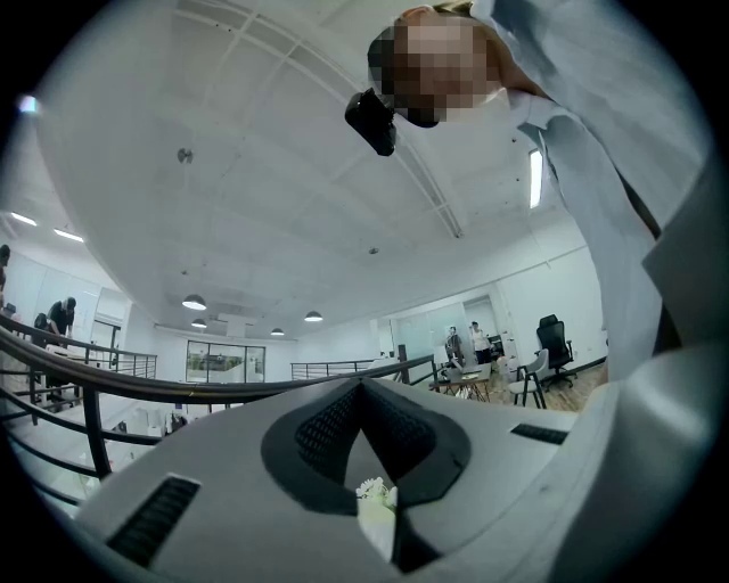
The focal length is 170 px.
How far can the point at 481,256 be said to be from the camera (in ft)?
10.869

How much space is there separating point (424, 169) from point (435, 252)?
2.220 metres

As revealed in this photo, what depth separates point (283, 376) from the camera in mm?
5454

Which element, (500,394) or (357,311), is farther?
(357,311)

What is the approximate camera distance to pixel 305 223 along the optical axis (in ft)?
10.348

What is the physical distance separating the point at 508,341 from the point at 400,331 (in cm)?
325.9

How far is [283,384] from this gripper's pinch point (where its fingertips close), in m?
0.827

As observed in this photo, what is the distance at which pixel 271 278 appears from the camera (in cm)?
450.7

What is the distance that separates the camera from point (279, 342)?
5.976 meters

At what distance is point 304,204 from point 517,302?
4563 millimetres

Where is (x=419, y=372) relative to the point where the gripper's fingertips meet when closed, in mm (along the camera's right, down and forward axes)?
(1456, 2151, 4166)

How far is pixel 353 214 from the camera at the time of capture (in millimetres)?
3099

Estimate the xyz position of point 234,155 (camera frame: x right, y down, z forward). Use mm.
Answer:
(-1801, -1871, 1635)

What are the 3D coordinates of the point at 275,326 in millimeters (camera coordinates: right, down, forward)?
(-3525, 1360, 6193)

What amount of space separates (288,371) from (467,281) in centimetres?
626.0

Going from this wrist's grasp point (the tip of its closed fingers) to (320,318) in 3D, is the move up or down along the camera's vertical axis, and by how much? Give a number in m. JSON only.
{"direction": "down", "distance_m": 0.684}

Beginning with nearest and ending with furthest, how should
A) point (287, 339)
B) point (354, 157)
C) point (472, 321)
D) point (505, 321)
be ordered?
point (354, 157)
point (505, 321)
point (472, 321)
point (287, 339)

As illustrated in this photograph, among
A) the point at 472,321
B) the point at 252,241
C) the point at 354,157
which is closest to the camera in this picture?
the point at 354,157

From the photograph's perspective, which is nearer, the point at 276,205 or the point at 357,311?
the point at 276,205

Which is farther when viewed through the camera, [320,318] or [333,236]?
[320,318]

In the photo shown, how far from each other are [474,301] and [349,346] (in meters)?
4.202

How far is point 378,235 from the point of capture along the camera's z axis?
372.9 cm

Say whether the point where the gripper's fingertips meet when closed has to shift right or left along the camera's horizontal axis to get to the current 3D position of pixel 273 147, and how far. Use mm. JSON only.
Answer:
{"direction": "left", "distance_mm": 1221}

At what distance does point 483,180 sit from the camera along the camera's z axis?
2318mm

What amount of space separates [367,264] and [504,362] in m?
4.602

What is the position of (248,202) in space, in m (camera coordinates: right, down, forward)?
(-1.993, -1.533, 2.417)

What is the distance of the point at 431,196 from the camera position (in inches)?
103.94
